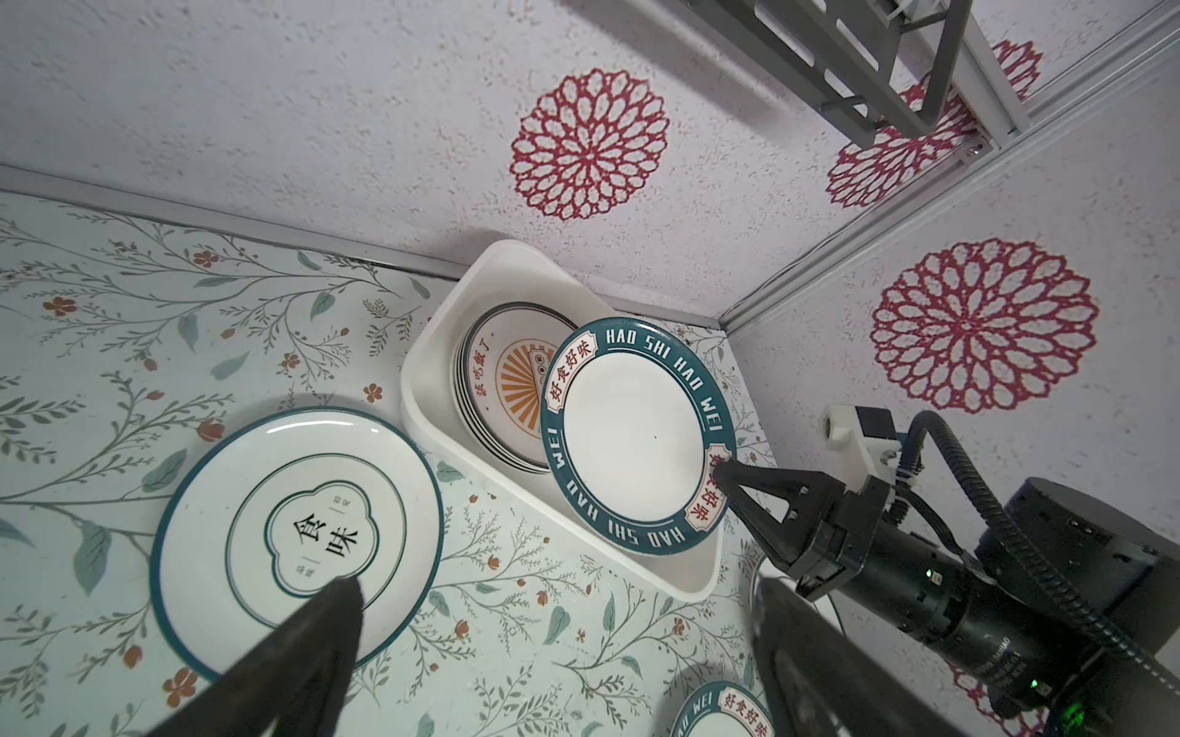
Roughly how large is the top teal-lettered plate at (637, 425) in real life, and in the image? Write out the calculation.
Real size ~ 17.5 cm
Opposite edges: (583, 327), (693, 545)
Apparent size = sqrt((693 - 583)**2 + (545 - 327)**2) = 244 px
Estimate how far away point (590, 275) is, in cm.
60.4
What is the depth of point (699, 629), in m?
0.440
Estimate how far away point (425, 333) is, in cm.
34.9
